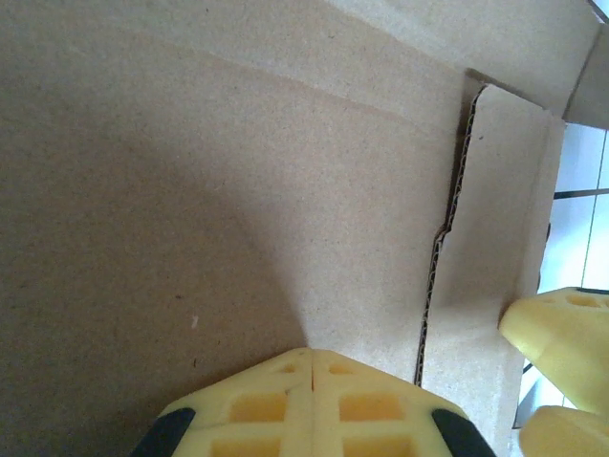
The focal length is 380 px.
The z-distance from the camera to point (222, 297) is 3.1 in.
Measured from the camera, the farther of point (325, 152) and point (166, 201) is point (325, 152).
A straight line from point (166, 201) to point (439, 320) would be 4.2 in long.
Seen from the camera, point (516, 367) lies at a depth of 7.2 in.
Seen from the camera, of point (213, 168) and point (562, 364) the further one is point (562, 364).
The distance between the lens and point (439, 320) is 5.3 in.
